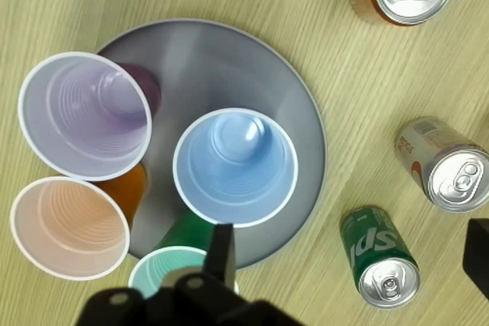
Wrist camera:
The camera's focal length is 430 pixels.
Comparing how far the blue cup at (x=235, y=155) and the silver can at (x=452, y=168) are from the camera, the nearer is the silver can.
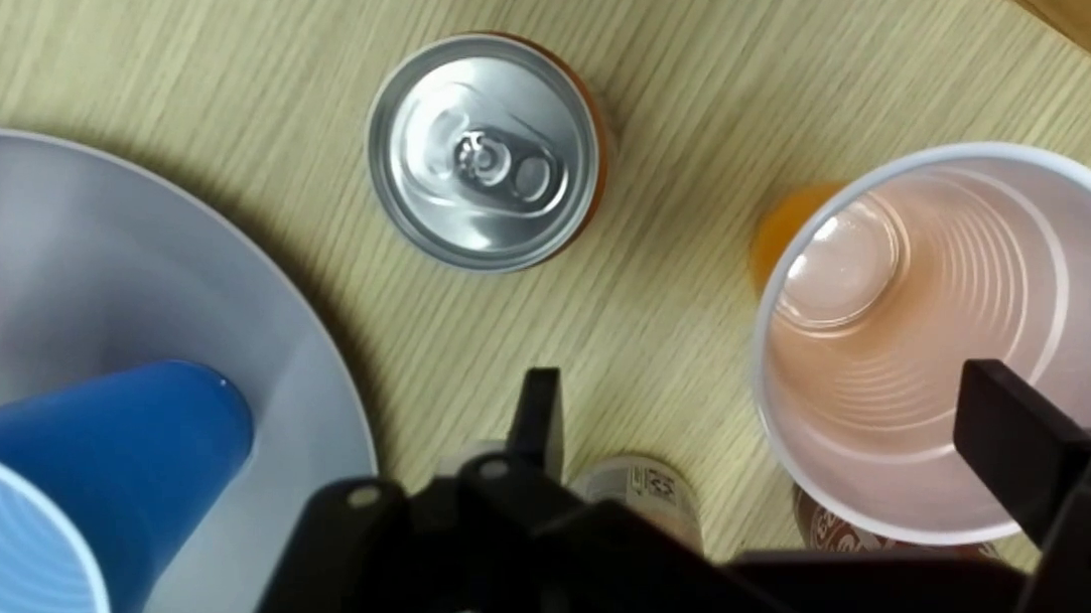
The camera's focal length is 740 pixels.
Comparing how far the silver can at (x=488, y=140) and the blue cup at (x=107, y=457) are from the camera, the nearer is the silver can.
